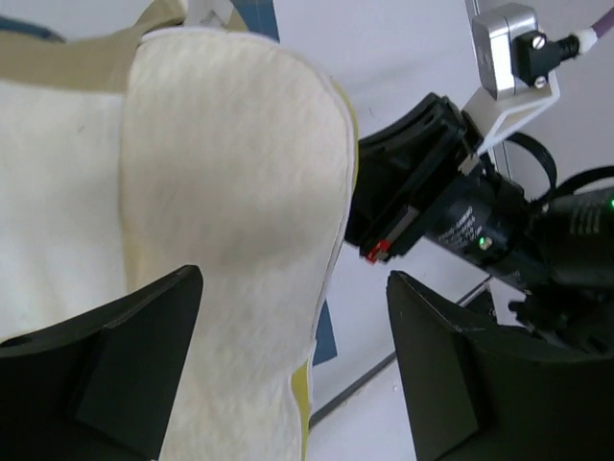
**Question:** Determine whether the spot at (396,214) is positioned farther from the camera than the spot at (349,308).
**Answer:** No

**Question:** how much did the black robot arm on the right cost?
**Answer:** I can't tell the arm's price from the photo.

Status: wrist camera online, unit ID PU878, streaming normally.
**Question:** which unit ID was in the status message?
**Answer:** The unit ID is PU878.

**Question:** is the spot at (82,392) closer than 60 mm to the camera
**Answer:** No

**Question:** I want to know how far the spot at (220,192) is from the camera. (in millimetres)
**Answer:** 190 mm

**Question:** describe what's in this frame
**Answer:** A pale fabric item with a yellow edge sits on a light surface between two dark gripper fingers, with a black robot arm and gripper reaching in from the right.

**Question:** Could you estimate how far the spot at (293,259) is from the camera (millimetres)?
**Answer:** 198 mm

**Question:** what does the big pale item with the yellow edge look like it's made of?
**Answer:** Soft fabric

